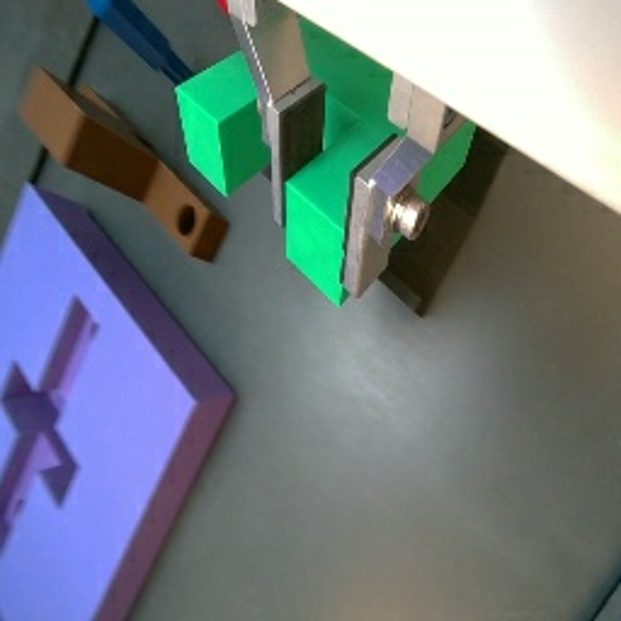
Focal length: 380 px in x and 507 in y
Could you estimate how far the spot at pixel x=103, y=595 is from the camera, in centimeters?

27.4

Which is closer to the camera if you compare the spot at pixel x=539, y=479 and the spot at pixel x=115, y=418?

spot at pixel x=539, y=479

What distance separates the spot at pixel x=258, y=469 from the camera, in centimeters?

29.2

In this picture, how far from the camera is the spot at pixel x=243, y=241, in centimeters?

30.9

